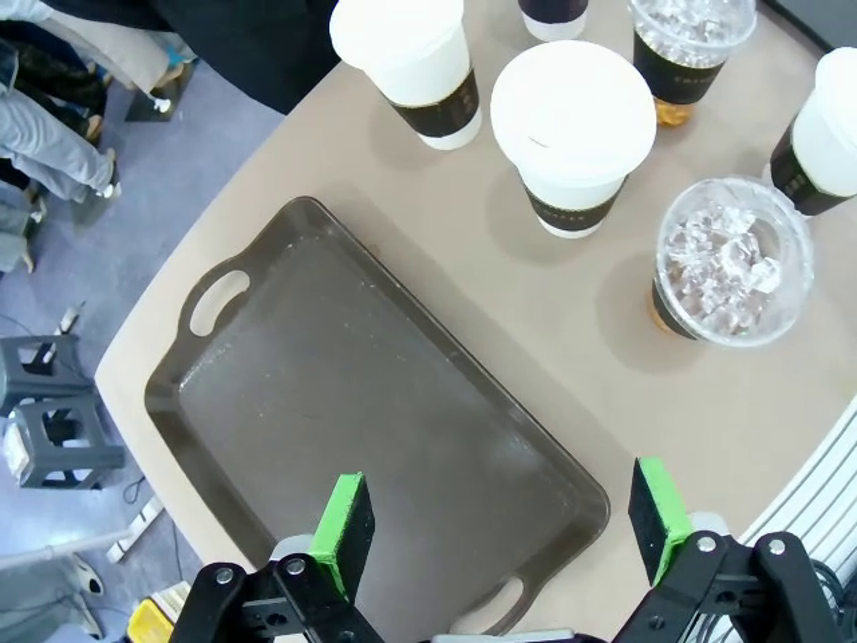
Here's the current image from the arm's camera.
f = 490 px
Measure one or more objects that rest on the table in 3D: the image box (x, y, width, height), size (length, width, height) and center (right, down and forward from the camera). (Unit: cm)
white paper cup: [490, 40, 166, 198]; [8.4, 8.3, 17.3]; [9.7, -10.6, 30.3] cm

